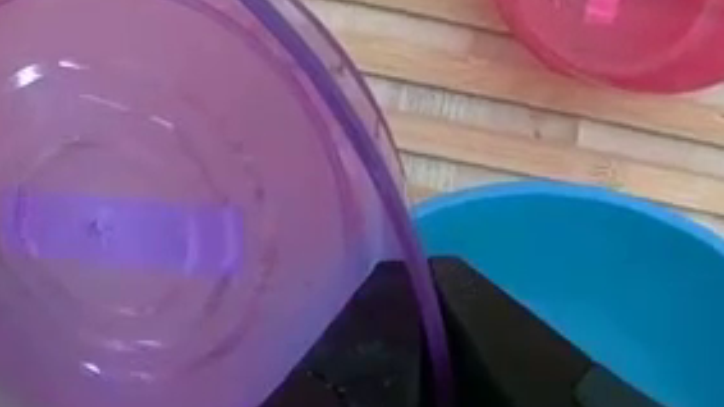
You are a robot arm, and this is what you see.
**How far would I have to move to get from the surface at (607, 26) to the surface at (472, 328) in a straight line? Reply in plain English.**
Close to 27 cm.

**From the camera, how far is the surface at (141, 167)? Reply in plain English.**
It's 13 cm away.

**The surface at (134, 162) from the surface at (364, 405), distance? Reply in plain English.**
Estimated: 8 cm.

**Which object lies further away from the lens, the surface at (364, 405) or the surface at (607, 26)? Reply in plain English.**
The surface at (607, 26), by depth.

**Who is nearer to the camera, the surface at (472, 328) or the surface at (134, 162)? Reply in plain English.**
The surface at (472, 328) is closest.

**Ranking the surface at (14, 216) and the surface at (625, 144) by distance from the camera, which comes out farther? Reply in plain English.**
The farther one is the surface at (625, 144).

